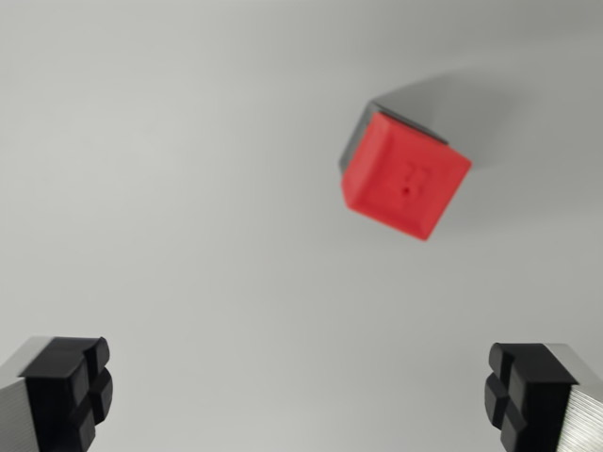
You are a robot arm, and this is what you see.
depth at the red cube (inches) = 11.0
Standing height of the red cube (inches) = 4.2
